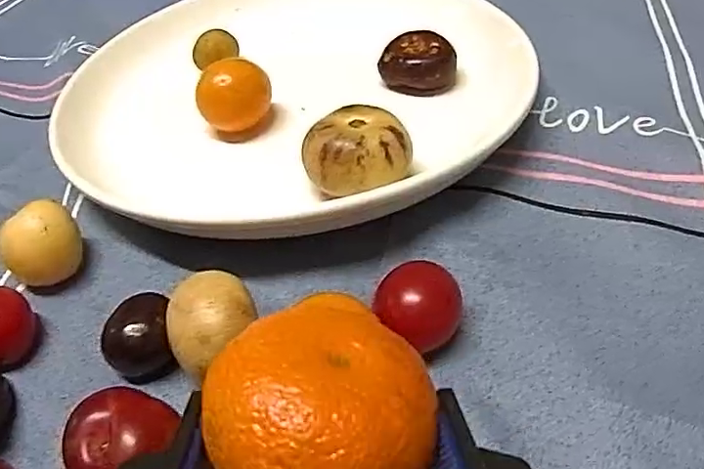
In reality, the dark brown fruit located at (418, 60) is 1.6 in wide.
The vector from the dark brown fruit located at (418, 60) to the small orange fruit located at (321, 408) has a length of 9.6 in.
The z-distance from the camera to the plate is 12.3 in.
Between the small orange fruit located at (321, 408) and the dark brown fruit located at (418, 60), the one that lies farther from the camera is the dark brown fruit.
